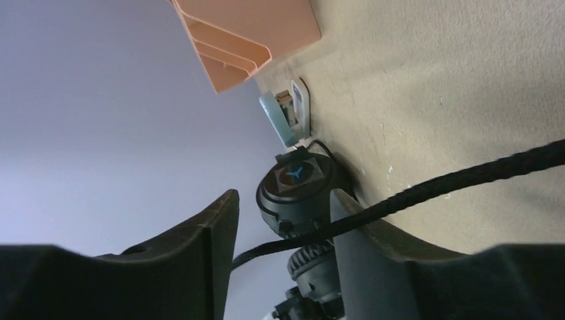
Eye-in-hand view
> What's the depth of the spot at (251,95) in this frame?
Maybe 69 cm.
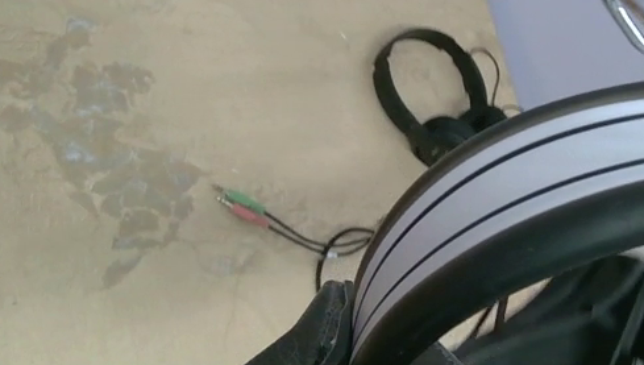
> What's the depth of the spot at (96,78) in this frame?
Maybe 45 cm.
